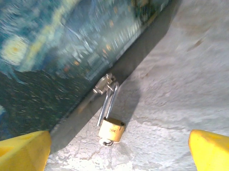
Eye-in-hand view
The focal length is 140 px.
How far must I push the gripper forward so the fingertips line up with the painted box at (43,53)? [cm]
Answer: 6
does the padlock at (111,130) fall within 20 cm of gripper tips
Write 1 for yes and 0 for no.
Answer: 1
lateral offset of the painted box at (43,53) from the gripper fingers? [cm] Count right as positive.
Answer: -7
